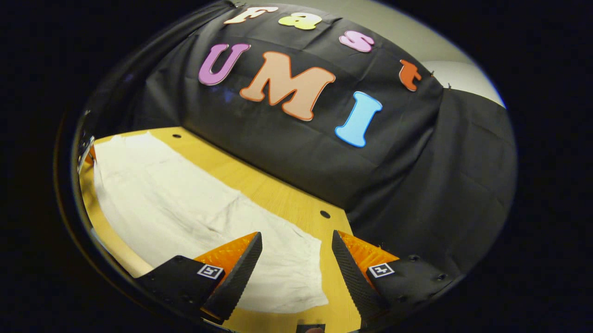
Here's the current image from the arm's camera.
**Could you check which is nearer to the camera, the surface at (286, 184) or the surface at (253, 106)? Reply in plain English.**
Between the surface at (286, 184) and the surface at (253, 106), the lens is nearest to the surface at (253, 106).

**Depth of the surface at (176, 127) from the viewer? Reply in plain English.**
Measured from the camera, the surface at (176, 127) is 644 mm away.

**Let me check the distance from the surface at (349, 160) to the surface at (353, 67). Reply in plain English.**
The straight-line distance between the surface at (349, 160) and the surface at (353, 67) is 510 mm.

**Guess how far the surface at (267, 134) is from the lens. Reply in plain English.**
By my estimate, the surface at (267, 134) is 622 mm from the camera.

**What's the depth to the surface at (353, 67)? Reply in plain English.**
The surface at (353, 67) lies at roughly 481 mm from the camera.

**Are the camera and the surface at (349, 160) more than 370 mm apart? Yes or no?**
yes

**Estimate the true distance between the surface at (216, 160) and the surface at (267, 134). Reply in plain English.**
From the surface at (216, 160) to the surface at (267, 134) it is 261 mm.

